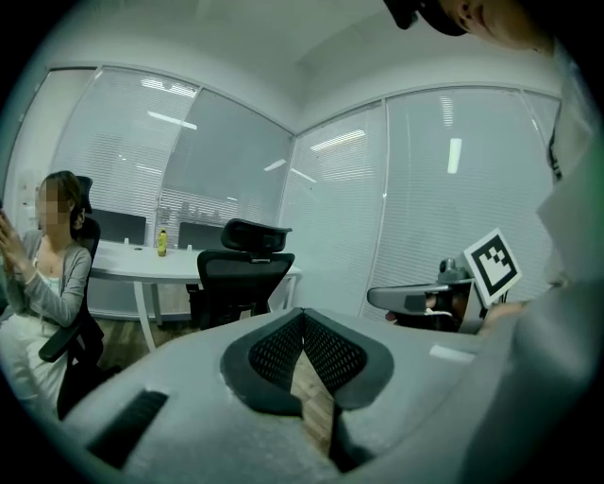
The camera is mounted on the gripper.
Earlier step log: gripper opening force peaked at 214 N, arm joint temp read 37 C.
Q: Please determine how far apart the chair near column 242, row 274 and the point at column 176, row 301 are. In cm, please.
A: 122.3
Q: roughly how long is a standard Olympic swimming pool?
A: An Olympic pool is 50 metres long.
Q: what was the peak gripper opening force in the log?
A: 214 N
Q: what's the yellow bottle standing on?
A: It's standing on the white table.
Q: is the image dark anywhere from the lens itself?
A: Yes, the corners are black from the round fisheye view.
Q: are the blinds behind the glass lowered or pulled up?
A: The blinds are lowered.
